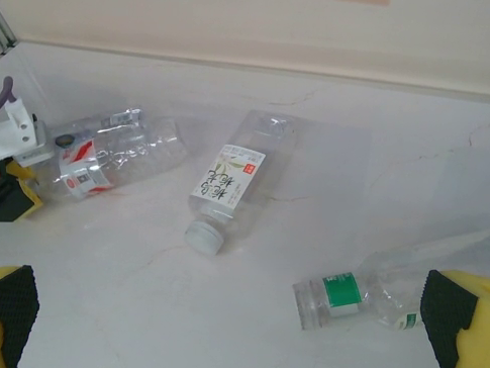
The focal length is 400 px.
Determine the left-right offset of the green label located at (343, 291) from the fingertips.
100 mm right

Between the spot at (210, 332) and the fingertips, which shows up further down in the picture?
the spot at (210, 332)

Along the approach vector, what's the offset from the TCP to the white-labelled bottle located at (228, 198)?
285 mm

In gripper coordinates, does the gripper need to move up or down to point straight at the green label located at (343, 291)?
down

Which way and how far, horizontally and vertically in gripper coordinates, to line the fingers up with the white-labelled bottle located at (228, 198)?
2 mm right and 169 mm down

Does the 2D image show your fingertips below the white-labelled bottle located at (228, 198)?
yes

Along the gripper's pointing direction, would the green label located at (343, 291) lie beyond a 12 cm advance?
yes

